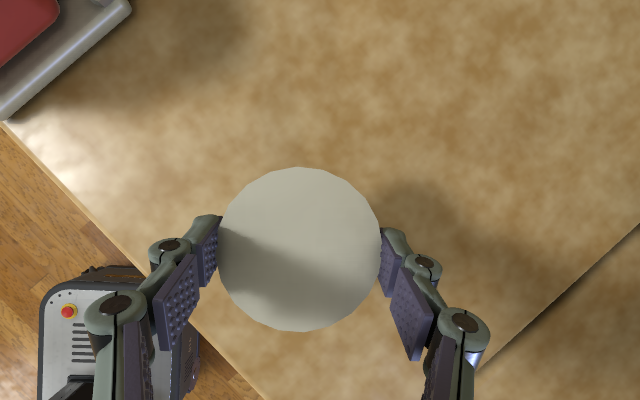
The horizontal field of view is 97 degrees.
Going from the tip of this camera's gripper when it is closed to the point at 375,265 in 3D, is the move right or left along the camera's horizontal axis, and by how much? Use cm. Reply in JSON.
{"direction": "right", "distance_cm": 3.7}

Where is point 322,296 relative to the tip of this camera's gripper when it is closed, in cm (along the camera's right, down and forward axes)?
(1.1, 2.1, 0.0)

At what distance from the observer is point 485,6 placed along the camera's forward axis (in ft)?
0.696

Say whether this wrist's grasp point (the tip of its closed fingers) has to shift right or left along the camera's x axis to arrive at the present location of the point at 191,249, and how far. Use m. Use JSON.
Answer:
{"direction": "left", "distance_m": 0.043}

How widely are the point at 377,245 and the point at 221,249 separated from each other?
0.074m

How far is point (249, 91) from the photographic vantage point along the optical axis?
204mm

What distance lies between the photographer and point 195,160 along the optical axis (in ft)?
0.669

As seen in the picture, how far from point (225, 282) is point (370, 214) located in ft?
0.250

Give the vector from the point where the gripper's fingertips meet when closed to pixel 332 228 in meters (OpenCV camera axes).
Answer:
(0.016, -0.012, -0.001)

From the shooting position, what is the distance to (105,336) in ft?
0.251

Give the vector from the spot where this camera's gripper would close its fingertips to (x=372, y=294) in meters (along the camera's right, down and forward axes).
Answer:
(0.050, 0.047, 0.079)

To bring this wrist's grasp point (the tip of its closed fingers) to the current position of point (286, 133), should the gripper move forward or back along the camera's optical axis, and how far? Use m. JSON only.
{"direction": "forward", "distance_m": 0.070}

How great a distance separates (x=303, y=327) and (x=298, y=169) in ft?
0.250

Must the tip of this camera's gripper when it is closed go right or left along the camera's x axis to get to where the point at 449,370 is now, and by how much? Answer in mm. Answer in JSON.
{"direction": "right", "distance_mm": 43}

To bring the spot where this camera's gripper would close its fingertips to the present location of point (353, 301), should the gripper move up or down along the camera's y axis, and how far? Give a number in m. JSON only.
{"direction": "down", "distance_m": 0.024}

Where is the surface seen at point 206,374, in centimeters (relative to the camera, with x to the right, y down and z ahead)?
(-45.2, 69.5, 113.1)

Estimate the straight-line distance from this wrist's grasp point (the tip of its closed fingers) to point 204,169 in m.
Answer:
0.110

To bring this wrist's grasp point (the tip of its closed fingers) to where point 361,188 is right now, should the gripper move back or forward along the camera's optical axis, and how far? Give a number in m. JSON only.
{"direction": "forward", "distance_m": 0.075}

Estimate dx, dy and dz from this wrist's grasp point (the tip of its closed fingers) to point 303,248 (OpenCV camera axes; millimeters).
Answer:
(2, -2, -1)

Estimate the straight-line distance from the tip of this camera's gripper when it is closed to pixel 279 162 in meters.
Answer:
0.090
